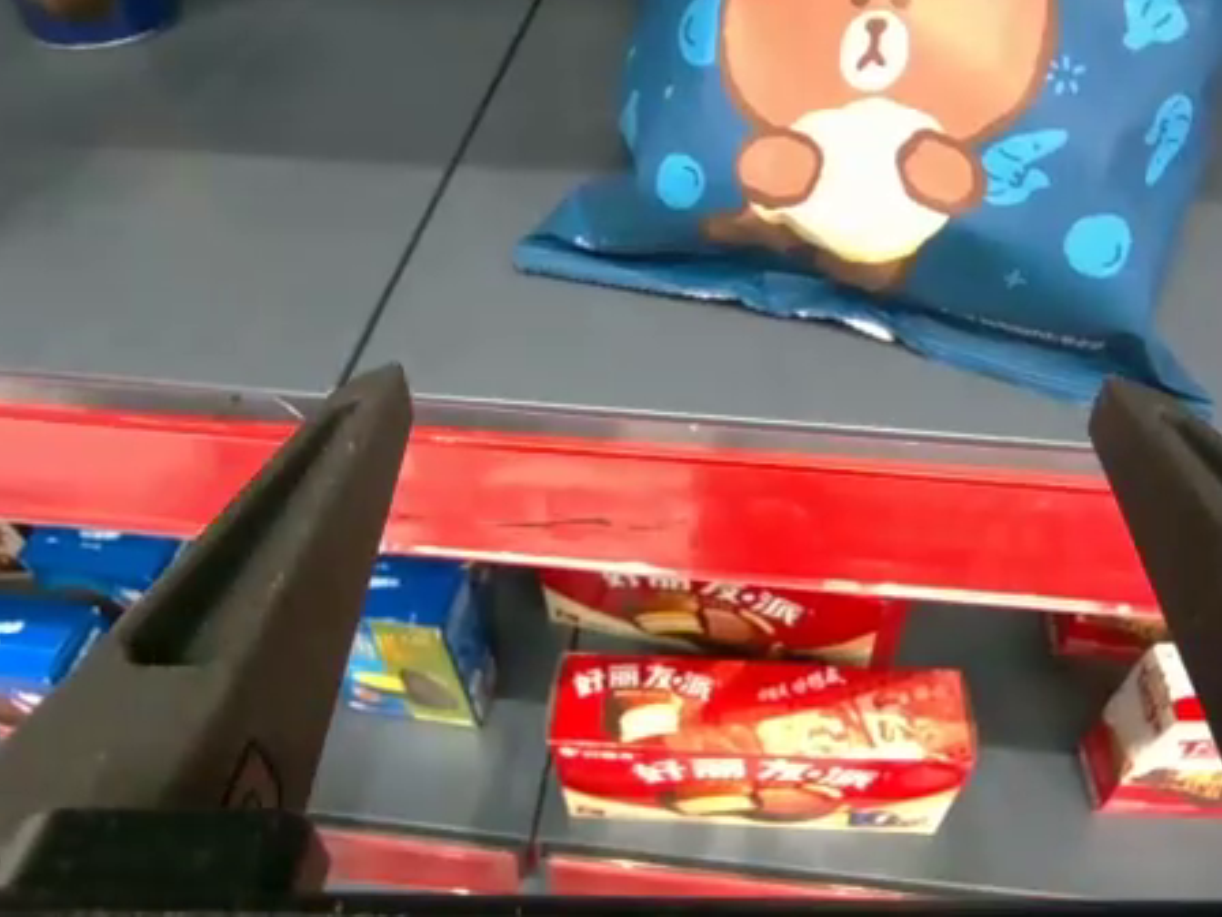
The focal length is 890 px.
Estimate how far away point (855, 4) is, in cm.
24.7
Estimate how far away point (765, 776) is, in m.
0.524
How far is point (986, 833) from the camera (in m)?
0.575
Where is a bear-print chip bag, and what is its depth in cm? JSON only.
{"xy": [912, 99], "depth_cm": 25.1}
